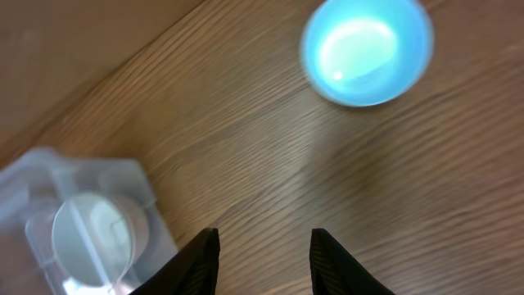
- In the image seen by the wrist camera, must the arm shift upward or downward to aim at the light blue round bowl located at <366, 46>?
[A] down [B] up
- B
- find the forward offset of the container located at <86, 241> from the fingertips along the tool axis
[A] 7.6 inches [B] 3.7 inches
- A
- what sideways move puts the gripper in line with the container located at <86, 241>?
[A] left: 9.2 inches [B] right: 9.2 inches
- A
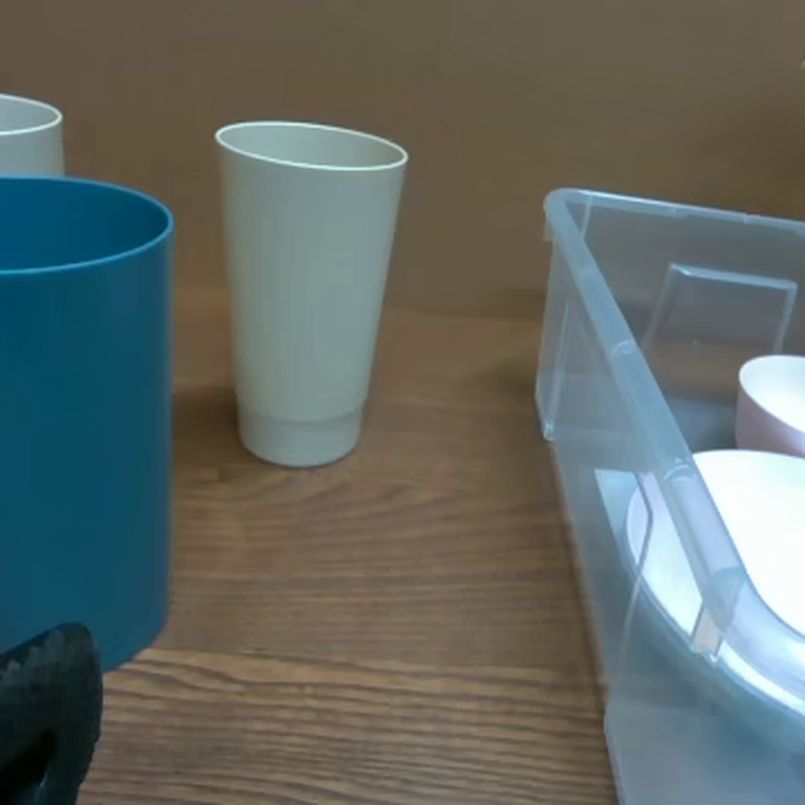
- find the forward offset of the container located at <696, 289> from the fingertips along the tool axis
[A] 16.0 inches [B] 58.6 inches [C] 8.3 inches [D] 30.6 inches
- A
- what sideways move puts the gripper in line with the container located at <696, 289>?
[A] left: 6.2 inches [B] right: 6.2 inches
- B
